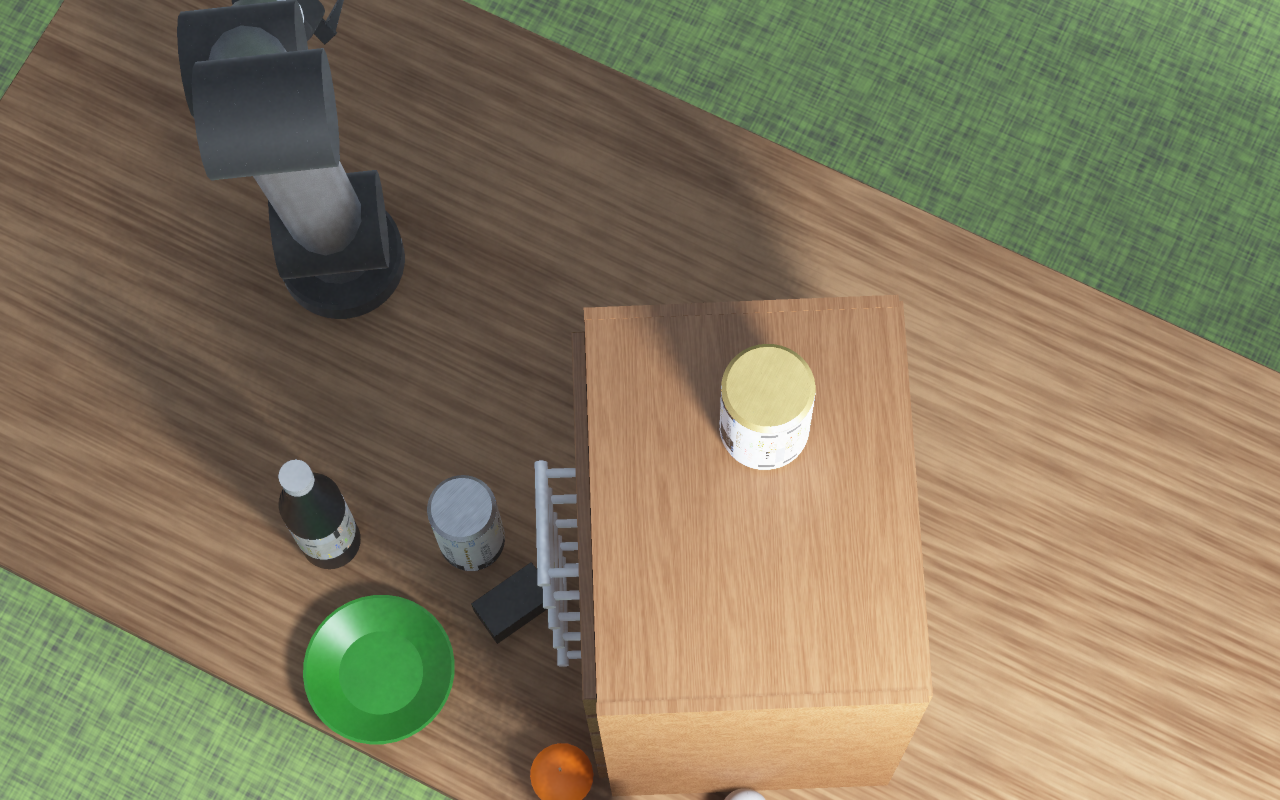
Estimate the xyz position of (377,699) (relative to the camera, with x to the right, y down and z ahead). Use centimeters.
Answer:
(-25.6, 29.2, 236.1)

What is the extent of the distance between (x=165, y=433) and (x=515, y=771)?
498 mm

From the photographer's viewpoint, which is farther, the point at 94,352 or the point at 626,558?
the point at 94,352

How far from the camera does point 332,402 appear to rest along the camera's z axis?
8.072ft

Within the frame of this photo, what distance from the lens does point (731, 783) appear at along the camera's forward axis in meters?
2.284

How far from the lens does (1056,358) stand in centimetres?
246.1

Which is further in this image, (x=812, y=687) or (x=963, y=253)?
(x=963, y=253)

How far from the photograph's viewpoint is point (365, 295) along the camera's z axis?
2.458 m

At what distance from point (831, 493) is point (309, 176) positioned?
1.741 feet

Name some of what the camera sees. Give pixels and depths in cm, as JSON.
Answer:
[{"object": "plate", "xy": [378, 669], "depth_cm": 237.1}]

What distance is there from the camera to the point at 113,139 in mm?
2555

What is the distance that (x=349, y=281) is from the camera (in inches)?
96.97

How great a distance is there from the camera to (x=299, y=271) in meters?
2.390

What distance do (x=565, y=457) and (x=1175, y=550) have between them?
24.11 inches

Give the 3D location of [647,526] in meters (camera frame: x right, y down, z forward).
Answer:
(0.006, 0.103, 1.980)

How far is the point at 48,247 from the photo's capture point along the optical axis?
251.8cm

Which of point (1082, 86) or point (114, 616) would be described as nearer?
point (114, 616)

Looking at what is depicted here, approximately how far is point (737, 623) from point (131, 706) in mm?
1321
